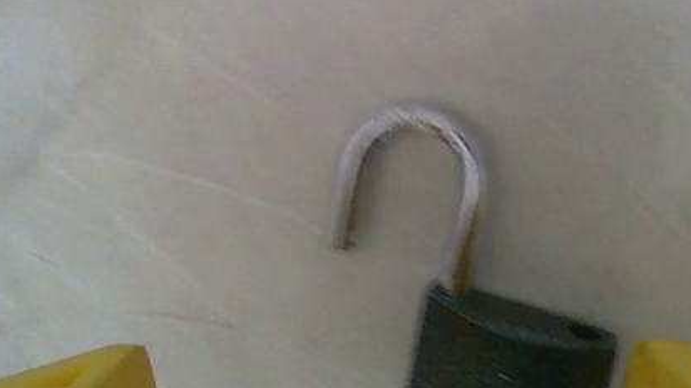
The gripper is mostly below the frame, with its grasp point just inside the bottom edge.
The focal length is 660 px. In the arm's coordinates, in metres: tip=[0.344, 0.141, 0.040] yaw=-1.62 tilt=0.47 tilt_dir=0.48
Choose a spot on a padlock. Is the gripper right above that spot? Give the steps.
Padlock: pixel (509, 378)
Where the gripper would land: (416, 328)
Gap right in the image ≈ 0.015 m
Gap up in the image ≈ -0.006 m
Image right, in the arm's axes = (cos(yaw), sin(yaw)) = (cos(-1.62), sin(-1.62)) = (-0.049, -0.999)
Image up, in the arm's axes = (-sin(yaw), cos(yaw)) = (0.999, -0.049)
Move = gap right * image right + gap up * image up = 0.015 * (-0.049, -0.999) + (-0.006) * (0.999, -0.049) = (-0.007, -0.015) m
New position = tip + move = (0.344, 0.141) + (-0.007, -0.015) = (0.337, 0.126) m
Distance to move = sqrt((-0.007)^2 + (-0.015)^2) = 0.017 m
Lined up (within 0.02 m)? 0.017 < 0.02, so yes
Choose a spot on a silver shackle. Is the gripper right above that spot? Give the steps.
Silver shackle: pixel (420, 117)
Where the gripper would land: (416, 328)
Gap right in the image ≈ -0.001 m
Gap up in the image ≈ 0.036 m
Image right, in the arm's axes = (cos(yaw), sin(yaw)) = (cos(-1.62), sin(-1.62)) = (-0.049, -0.999)
Image up, in the arm's axes = (-sin(yaw), cos(yaw)) = (0.999, -0.049)
Move = gap right * image right + gap up * image up = -0.001 * (-0.049, -0.999) + 0.036 * (0.999, -0.049) = (0.036, -0.001) m
New position = tip + move = (0.344, 0.141) + (0.036, -0.001) = (0.380, 0.140) m
Distance to move = sqrt(0.036^2 + (-0.001)^2) = 0.036 m
Lined up (within 0.02 m)? 0.036 >= 0.02, so no
